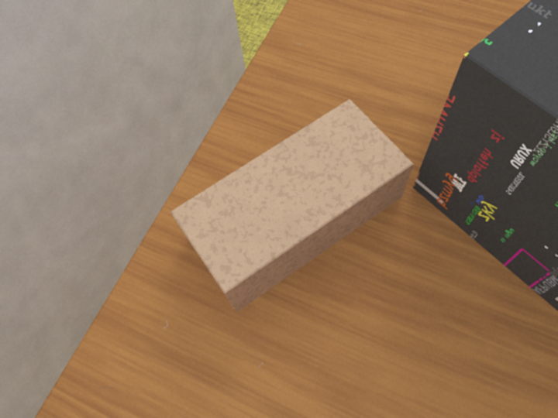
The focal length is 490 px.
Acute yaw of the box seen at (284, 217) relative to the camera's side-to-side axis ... 35 deg
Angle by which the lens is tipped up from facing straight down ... 26 deg
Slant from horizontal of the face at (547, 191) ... 90 deg
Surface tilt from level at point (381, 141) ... 0 deg
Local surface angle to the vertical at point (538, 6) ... 90 deg
